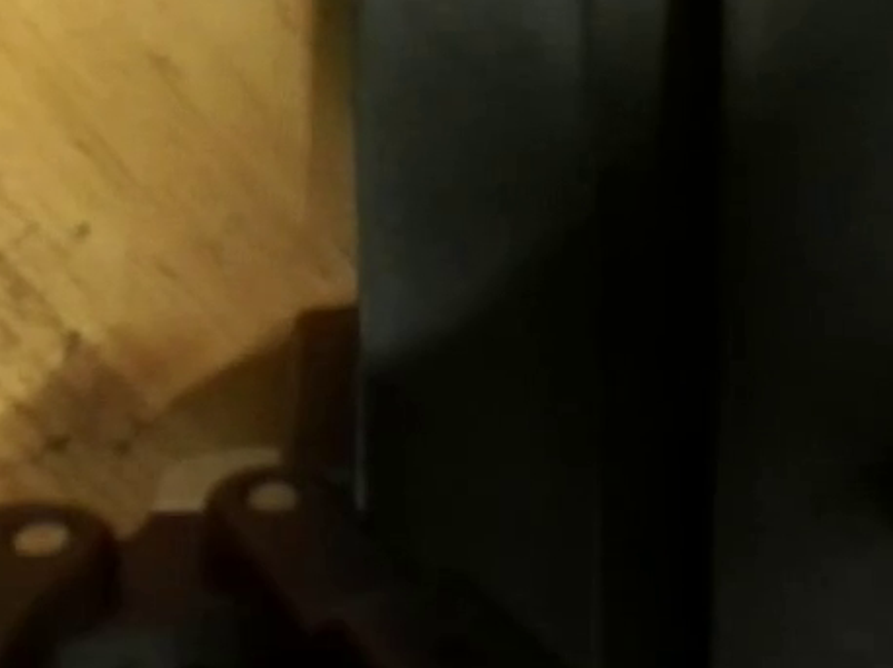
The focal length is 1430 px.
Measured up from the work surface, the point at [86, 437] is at 0 in.
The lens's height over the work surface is 6 in.
